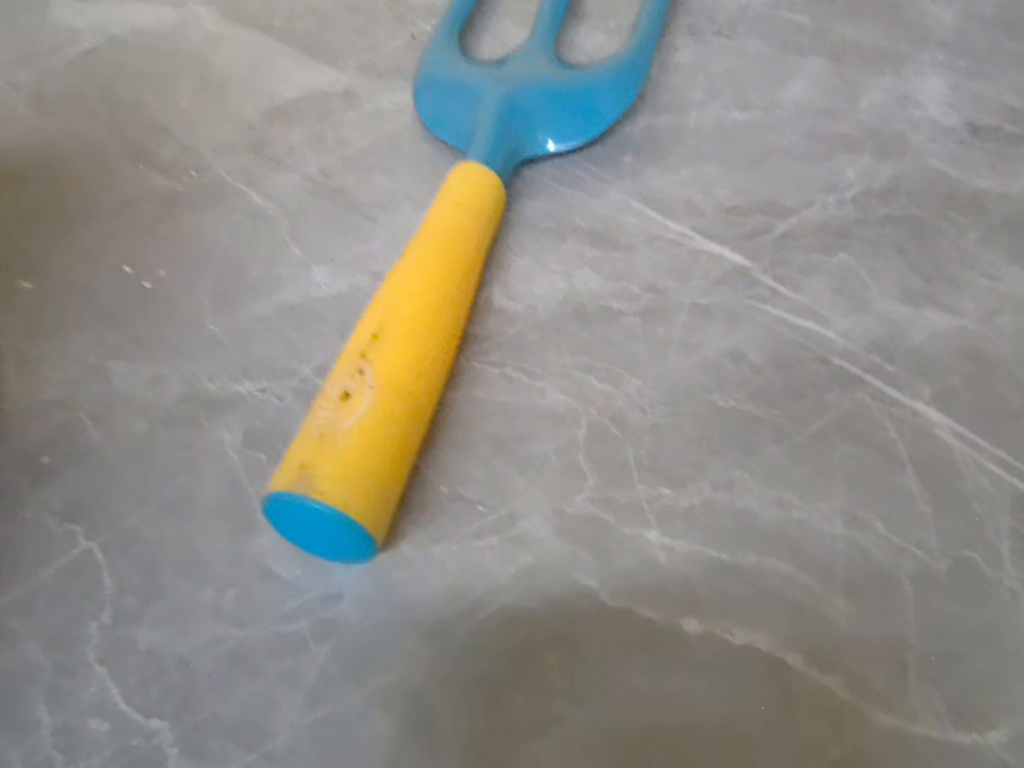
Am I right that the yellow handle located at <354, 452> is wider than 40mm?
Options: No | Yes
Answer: No
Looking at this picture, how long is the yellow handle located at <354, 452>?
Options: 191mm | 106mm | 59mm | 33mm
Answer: 106mm
